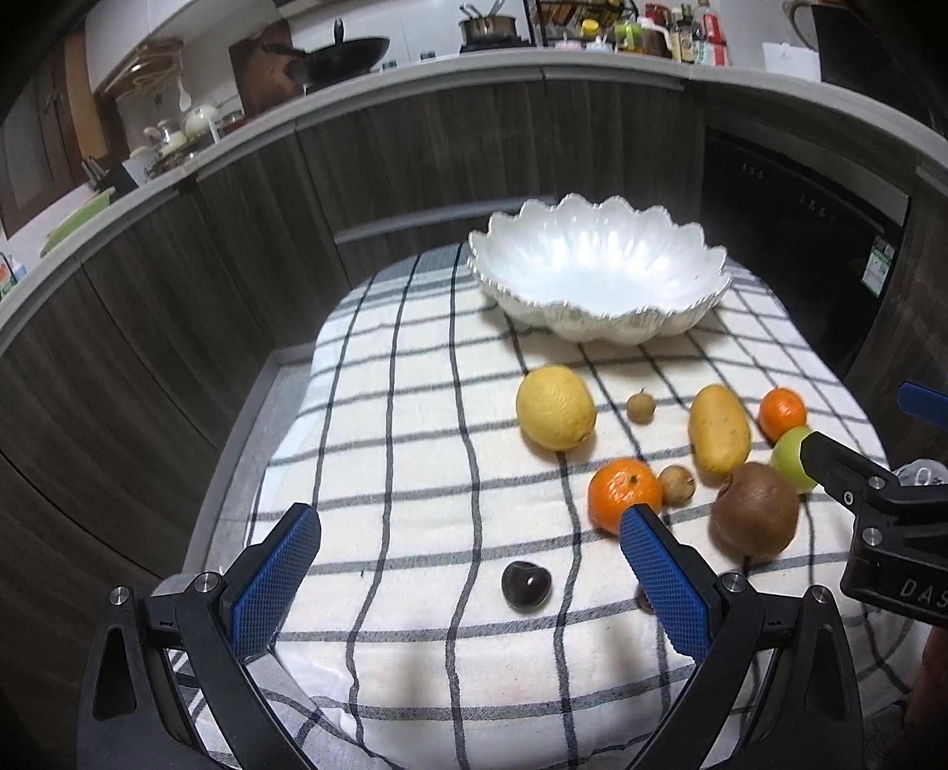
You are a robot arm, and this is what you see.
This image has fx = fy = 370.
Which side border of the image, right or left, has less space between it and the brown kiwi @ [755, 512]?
right
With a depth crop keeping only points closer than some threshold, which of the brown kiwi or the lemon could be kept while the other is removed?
the brown kiwi
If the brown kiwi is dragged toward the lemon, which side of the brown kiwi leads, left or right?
left
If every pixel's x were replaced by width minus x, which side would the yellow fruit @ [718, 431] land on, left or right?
left
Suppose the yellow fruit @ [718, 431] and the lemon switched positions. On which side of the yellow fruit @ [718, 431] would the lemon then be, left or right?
right
